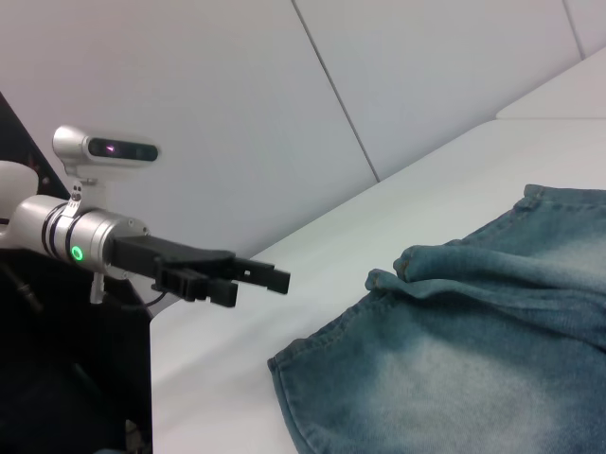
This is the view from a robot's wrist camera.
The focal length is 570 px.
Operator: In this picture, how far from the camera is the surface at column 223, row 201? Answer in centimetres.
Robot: About 84.3 centimetres from the camera.
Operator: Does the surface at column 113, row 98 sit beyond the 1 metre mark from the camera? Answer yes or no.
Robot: No.
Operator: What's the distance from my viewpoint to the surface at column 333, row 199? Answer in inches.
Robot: About 34.9 inches from the camera.
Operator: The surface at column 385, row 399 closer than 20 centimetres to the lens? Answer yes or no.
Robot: No.
